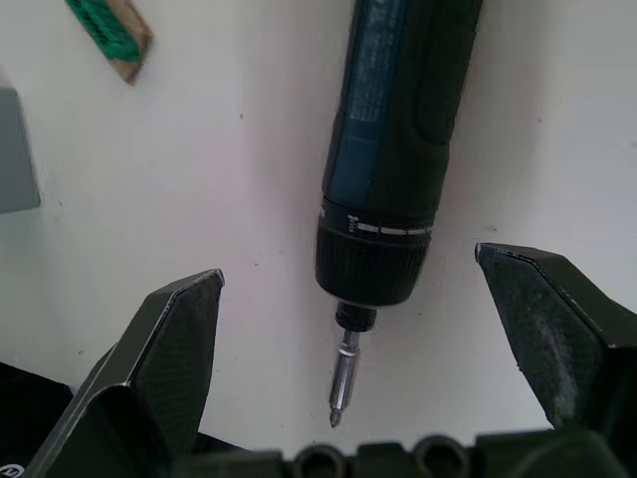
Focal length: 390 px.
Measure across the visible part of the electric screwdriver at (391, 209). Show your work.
Physical size ≈ 3.6 cm
Endpoints: (323, 196), (433, 218)
Size in pixels = √((433 − 323)² + (218 − 196)²) = 112 px
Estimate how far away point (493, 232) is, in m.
0.136
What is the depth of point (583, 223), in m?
0.126
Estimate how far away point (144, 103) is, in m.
0.178
